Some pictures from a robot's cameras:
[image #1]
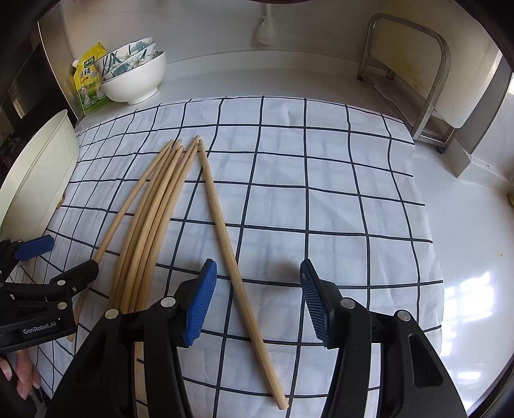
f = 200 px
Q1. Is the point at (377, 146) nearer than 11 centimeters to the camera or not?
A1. no

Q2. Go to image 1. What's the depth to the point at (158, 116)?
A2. 20.7 centimeters

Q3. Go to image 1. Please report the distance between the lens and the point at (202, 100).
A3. 19.9 centimeters

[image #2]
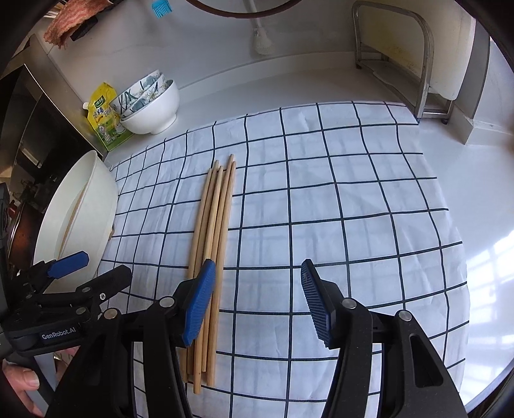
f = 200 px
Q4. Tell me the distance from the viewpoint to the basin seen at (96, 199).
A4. 20.4 centimeters

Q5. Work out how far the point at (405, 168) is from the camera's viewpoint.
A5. 16.5 centimeters

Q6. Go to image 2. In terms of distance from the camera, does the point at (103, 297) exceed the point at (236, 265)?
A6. no

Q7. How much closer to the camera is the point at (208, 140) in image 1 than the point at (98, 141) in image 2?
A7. 18.1 centimeters

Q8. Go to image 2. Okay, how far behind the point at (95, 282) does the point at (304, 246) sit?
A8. 6.6 centimeters

